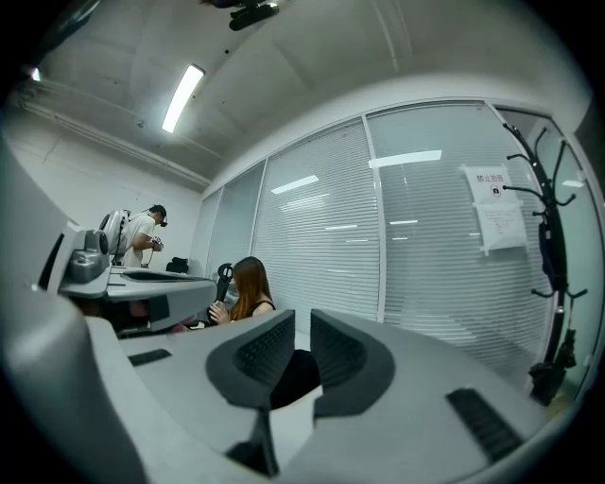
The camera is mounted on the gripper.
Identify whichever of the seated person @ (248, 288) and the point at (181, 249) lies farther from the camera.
The point at (181, 249)
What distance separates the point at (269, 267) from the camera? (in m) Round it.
1.1 meters
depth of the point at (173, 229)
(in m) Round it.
2.3 meters
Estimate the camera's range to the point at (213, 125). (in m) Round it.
2.0 meters
